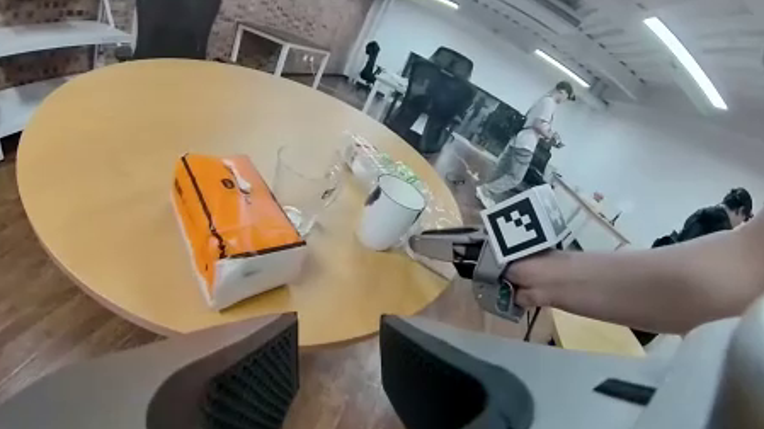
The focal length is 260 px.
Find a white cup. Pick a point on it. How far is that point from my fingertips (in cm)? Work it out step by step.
Where the fingertips would meet: at (363, 299), depth ≈ 11.0 cm
White cup: at (392, 208), depth ≈ 32.4 cm
Ahead = object depth − fingertip depth = 32.4 − 11.0 = 21.4 cm
Right of the fingertips ≈ 5.1 cm
Down from the fingertips ≈ -1.9 cm
Straight-line distance = √(ahead² + right² + down²) = √(21.4² + 5.1² + (-1.9)²) = 22.1 cm
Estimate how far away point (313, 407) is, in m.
0.710
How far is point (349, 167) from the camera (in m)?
0.550
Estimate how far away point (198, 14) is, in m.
1.250
